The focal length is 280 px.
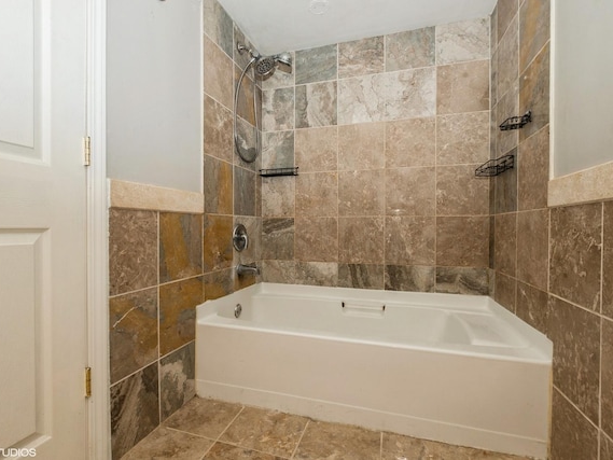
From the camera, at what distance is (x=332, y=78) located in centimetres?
209

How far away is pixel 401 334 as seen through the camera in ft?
6.27

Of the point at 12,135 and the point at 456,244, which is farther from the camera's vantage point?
the point at 456,244

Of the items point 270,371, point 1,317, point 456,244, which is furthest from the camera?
point 456,244

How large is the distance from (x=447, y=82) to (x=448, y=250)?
1.11 meters

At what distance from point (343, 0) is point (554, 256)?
5.68 ft

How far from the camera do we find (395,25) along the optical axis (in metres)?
1.91

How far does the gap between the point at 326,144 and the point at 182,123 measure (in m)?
1.05

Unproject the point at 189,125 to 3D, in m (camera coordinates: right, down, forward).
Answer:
(-0.62, -0.55, 1.45)

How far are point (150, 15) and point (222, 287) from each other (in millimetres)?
1411

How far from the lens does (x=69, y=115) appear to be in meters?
0.90

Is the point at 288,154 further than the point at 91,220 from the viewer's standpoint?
Yes

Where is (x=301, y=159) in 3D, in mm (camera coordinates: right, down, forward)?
(-48, -535, 2155)

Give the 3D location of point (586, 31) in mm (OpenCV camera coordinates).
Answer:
(897, -637, 949)

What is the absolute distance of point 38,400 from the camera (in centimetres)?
84

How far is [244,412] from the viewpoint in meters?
1.36

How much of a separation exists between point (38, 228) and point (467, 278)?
217 centimetres

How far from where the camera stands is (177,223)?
1.35 meters

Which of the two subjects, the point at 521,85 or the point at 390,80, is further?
the point at 390,80

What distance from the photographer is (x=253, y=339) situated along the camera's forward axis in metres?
1.40

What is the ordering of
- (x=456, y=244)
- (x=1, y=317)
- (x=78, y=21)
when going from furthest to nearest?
(x=456, y=244)
(x=78, y=21)
(x=1, y=317)

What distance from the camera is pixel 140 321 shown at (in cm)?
115

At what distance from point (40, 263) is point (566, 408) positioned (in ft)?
5.95
